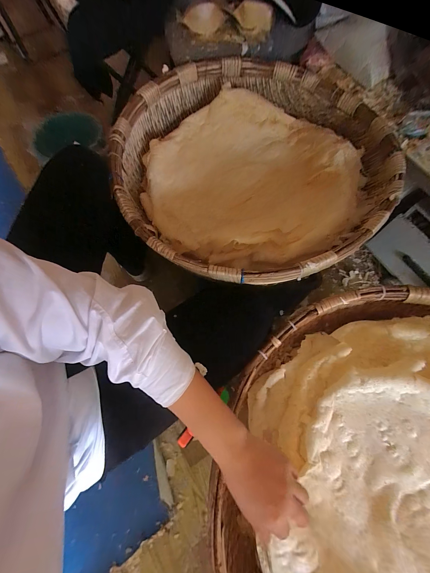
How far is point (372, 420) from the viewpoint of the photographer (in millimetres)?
408

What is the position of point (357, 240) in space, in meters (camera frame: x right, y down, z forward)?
(0.274, -0.090, 0.444)

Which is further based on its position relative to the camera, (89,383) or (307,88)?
(307,88)

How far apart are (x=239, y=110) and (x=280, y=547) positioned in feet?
3.36

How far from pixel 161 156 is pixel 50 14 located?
1.76m

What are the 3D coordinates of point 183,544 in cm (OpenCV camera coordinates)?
(-9.1, 74.8, 66.7)

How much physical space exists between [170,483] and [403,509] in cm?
60.9

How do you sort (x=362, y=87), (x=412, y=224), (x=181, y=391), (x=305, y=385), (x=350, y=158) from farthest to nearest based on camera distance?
1. (x=412, y=224)
2. (x=362, y=87)
3. (x=350, y=158)
4. (x=305, y=385)
5. (x=181, y=391)

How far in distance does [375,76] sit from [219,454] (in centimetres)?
99.3

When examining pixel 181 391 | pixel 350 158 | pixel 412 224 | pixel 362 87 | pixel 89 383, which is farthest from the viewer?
pixel 412 224

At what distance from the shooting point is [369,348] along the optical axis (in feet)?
1.49

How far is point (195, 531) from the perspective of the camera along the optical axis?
0.67m

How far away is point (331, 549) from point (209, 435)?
0.30 meters

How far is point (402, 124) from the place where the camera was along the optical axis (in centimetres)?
61.6

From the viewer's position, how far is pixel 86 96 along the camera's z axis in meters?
1.21

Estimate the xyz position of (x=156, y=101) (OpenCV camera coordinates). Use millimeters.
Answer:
(-171, -543, 676)

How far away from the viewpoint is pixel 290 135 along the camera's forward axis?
717mm

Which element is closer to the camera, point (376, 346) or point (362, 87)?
point (376, 346)

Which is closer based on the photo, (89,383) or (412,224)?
(89,383)

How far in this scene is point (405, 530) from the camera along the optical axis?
357mm

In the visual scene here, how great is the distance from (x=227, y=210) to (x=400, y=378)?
1.797 ft

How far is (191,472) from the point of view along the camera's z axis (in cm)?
72.1

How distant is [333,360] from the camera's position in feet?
1.47
